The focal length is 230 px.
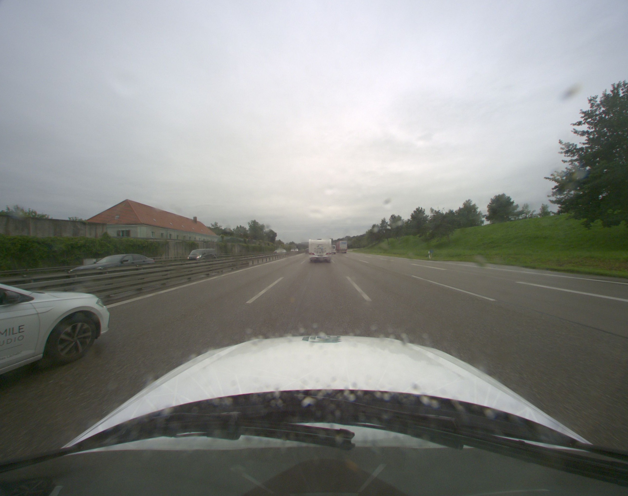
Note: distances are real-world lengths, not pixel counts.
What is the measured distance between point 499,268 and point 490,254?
34.3 ft

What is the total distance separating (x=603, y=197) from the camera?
19.4 m

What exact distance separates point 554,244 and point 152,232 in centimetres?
6009

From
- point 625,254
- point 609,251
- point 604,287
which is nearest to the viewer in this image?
point 604,287

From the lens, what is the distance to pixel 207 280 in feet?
37.0

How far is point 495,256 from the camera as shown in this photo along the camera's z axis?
23.2 metres

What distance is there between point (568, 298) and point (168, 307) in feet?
36.4

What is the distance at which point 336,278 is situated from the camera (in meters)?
11.8

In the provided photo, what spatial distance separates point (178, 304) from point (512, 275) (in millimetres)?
14823

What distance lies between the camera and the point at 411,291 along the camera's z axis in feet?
26.4

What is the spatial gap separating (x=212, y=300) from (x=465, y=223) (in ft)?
298

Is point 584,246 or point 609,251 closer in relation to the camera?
point 609,251

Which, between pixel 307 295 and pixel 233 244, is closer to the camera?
pixel 307 295

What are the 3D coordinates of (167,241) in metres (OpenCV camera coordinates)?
(-27.44, -0.92, 42.59)

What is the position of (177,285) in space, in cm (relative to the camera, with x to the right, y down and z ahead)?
(-591, 163, 987)

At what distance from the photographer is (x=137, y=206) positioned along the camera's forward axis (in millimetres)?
46876

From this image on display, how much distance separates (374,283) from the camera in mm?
9917

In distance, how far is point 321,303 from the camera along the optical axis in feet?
21.0

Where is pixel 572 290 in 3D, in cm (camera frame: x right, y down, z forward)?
(854, 147, 790)

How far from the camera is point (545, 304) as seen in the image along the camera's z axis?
19.7ft

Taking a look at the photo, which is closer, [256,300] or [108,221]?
[256,300]

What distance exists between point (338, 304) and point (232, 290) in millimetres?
4415

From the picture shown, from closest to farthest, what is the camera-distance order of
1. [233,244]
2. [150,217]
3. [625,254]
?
[625,254] < [150,217] < [233,244]
